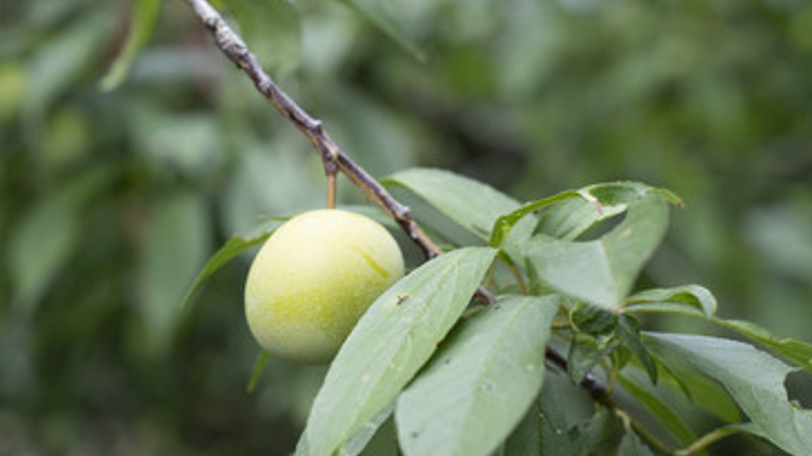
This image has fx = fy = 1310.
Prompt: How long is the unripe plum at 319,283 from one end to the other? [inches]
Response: 1.5

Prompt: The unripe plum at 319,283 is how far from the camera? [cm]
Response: 29.6

